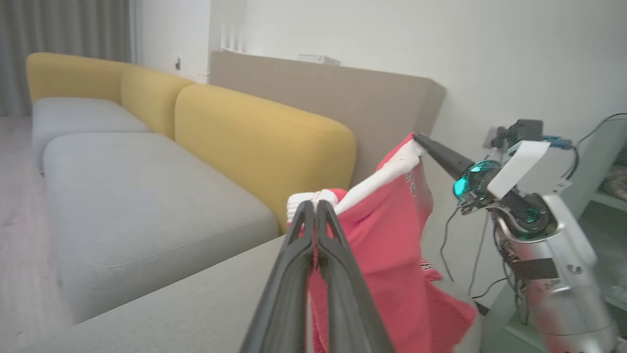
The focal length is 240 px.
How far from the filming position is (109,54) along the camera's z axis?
2700 millimetres

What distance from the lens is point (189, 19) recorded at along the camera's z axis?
5.827 feet

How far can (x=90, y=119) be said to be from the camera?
1.42m

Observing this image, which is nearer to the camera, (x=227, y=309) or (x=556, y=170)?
(x=227, y=309)

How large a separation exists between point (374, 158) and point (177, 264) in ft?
2.54

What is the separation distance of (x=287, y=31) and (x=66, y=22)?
2.68m

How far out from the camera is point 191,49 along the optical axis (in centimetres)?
182.0

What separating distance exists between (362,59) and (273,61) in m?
0.47

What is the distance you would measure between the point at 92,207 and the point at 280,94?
94.2cm

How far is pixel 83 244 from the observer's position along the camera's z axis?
549 mm

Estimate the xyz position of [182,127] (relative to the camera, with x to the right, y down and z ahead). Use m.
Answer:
(-0.775, -0.353, 1.408)

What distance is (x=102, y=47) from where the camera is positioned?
2625mm

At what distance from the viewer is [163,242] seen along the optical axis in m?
0.61

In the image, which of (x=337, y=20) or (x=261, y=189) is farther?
(x=337, y=20)

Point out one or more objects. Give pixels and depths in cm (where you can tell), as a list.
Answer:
- yellow sofa backrest (264, 142): 94.0 cm
- garment (386, 244)

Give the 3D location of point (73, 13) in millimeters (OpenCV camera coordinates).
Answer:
(-2535, -1830, 2334)

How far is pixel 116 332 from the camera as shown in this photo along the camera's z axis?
0.35m

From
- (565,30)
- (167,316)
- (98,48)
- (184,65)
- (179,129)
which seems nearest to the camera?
(167,316)
